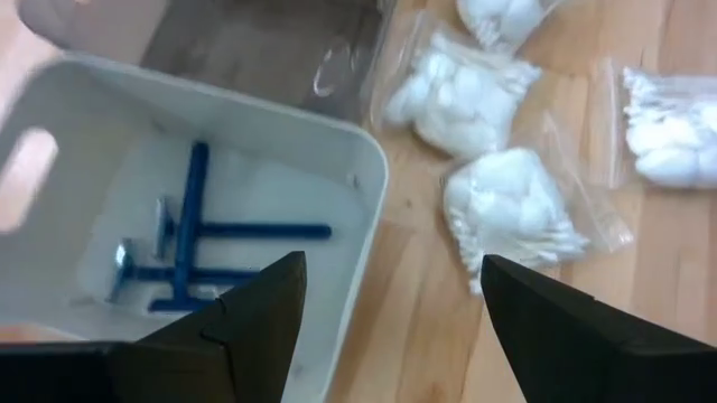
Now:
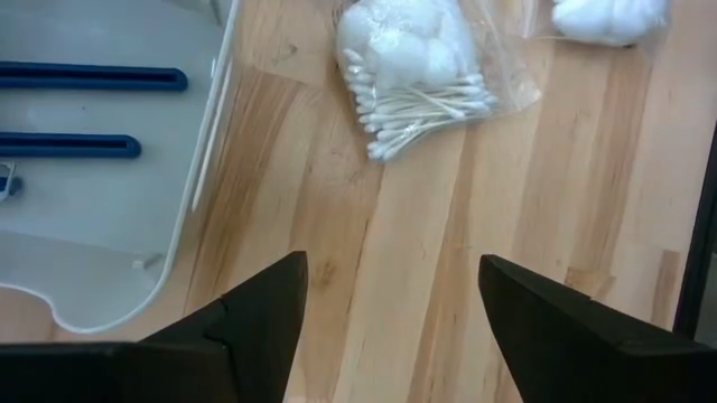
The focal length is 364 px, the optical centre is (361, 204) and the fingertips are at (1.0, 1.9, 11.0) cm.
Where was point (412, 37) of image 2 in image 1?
[506, 199]
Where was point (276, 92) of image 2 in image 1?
[394, 238]
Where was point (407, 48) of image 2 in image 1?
[502, 207]
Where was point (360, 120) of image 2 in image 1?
[462, 261]
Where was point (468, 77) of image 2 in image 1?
[558, 225]
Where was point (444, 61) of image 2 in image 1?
[535, 215]
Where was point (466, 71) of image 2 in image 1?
[556, 220]
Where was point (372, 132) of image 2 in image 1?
[473, 271]
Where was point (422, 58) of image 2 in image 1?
[516, 214]
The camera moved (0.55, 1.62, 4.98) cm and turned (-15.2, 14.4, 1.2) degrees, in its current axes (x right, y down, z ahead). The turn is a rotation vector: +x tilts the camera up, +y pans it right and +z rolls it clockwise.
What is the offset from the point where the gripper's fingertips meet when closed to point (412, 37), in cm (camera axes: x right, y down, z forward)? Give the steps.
Same point in image 1: (506, 199)
Lens distortion: small
Without the rotation = (506, 199) rotated by (15.2, -14.4, -1.2) degrees = (410, 101)
Parallax in y = 101 - 37 = 64 px
Pixels from centre = 101 - 204 = -103 px
Depth = (focal length · move down - pixels from centre · move ahead) / parallax = (364 · 1.62 - (-103) · 4.98) / 64 = (589.68 - (-512.94)) / 64 = 1102.62 / 64 = 17.2 cm
Right of the camera = (x - centre x) · depth / focal length = (412 - 361) · 17.2 / 364 = 2.4 cm
Down from the camera = (y - centre y) · depth / focal length = (37 - 204) · 17.2 / 364 = -7.9 cm
From the fingertips = (right, down, depth) - fingertips = (2.4, -7.9, 17.2) - (1.0, 1.9, 11.0) = (1.4, -9.8, 6.2) cm
Between the fingers? no
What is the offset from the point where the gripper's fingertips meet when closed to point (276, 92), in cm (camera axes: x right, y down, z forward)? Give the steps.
Same point in image 1: (394, 238)
Lens distortion: small
Without the rotation = (394, 238) rotated by (15.2, -14.4, -1.2) degrees = (301, 140)
Parallax in y = 140 - 92 = 48 px
Pixels from centre = 140 - 204 = -64 px
Depth = (focal length · move down - pixels from centre · move ahead) / parallax = (364 · 1.62 - (-64) · 4.98) / 48 = (589.68 - (-318.72)) / 48 = 908.4 / 48 = 18.9 cm
Right of the camera = (x - centre x) · depth / focal length = (276 - 361) · 18.9 / 364 = -4.4 cm
Down from the camera = (y - centre y) · depth / focal length = (92 - 204) · 18.9 / 364 = -5.8 cm
From the fingertips = (right, down, depth) - fingertips = (-4.4, -5.8, 18.9) - (1.0, 1.9, 11.0) = (-5.4, -7.7, 7.9) cm
Between the fingers? no
